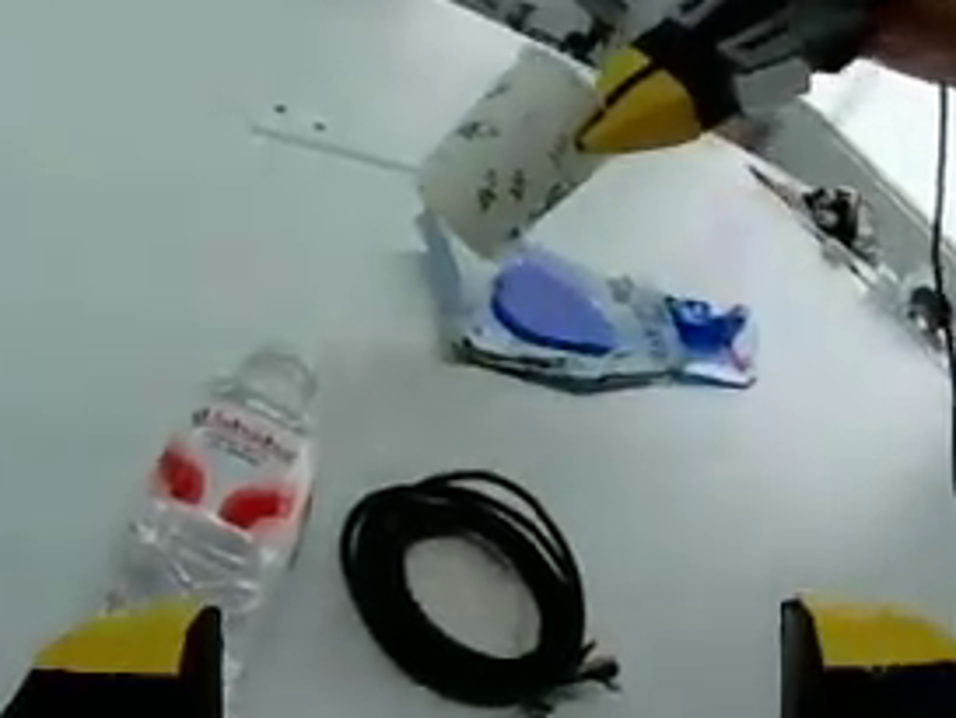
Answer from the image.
lens-to-paper cup @ (x=506, y=162) distance	0.304 metres
required jaw opening for the paper cup @ (x=506, y=162)	0.054 metres
the paper cup @ (x=506, y=162) maximum length	0.088 metres
